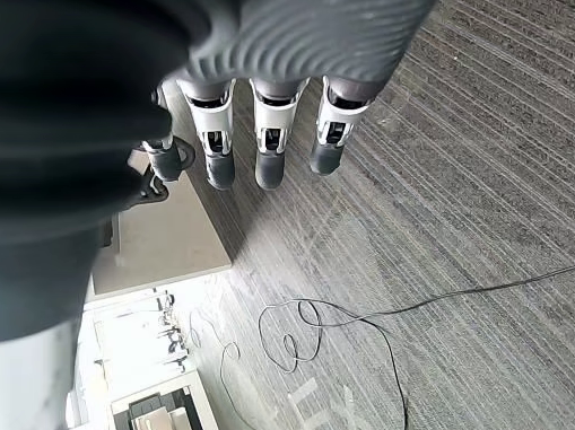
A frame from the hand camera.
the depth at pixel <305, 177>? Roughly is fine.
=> 119 cm.
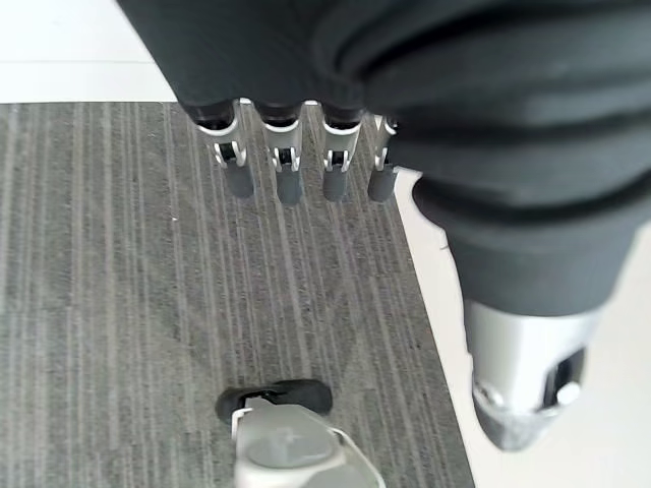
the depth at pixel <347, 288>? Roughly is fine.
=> 64 cm.
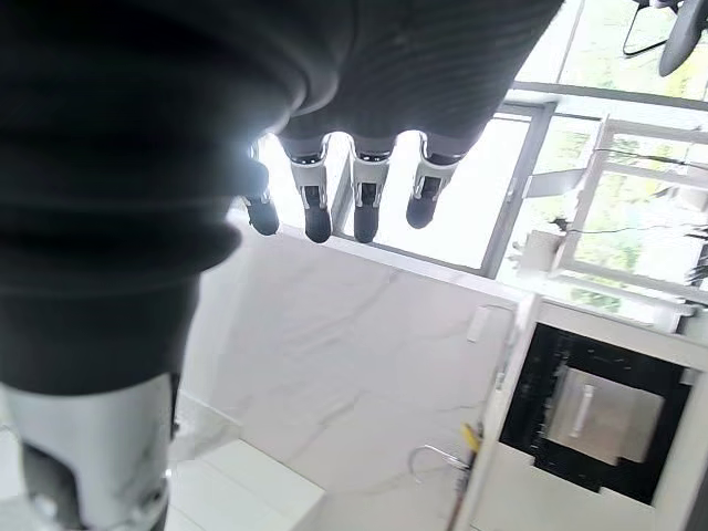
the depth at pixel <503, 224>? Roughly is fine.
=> 168 cm.
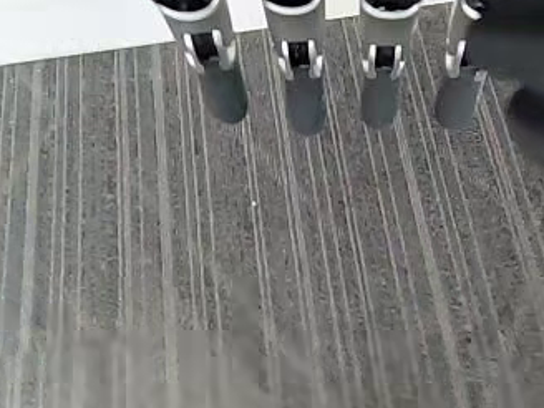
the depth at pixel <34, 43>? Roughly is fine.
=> 81 cm.
